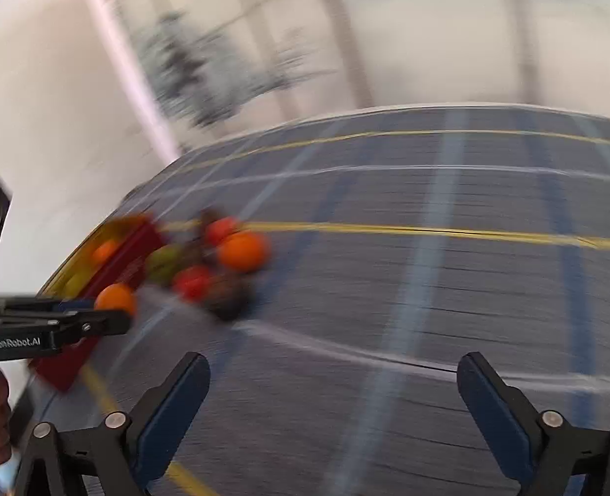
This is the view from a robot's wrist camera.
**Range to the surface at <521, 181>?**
Approx. 22.2 cm

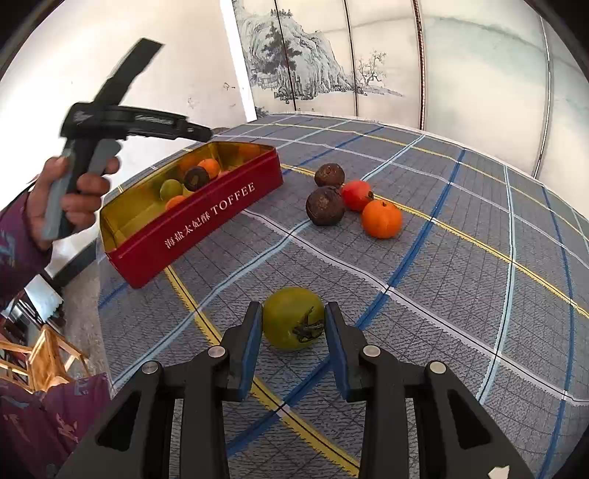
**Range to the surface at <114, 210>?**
Approx. 26.8 cm

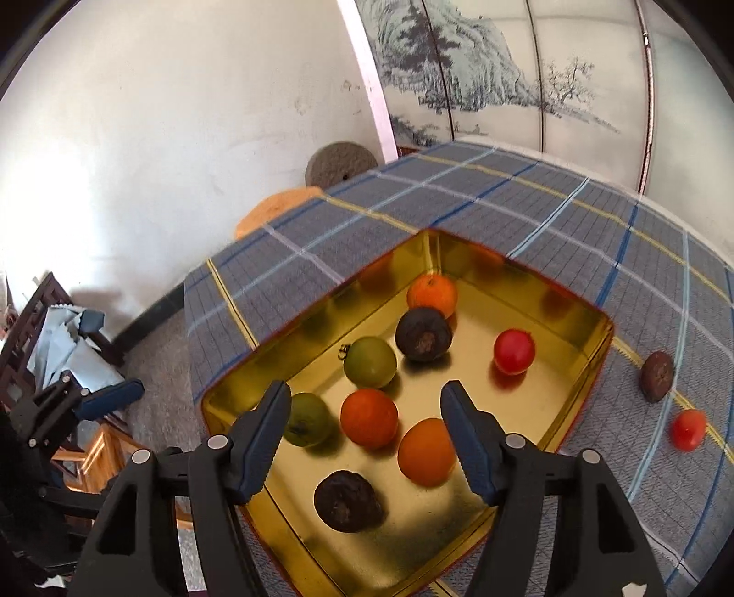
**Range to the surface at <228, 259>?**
Approx. 39.1 cm

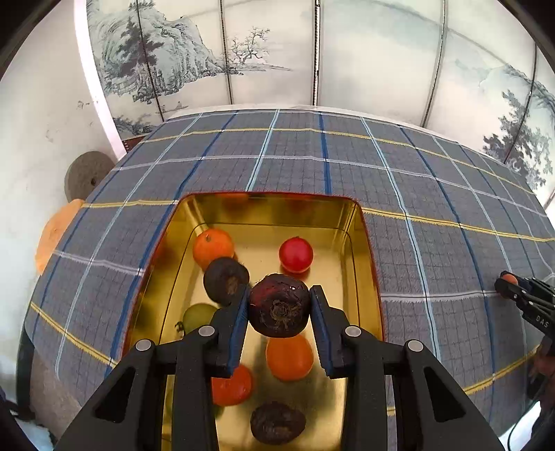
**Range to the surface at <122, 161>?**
Approx. 36.1 cm

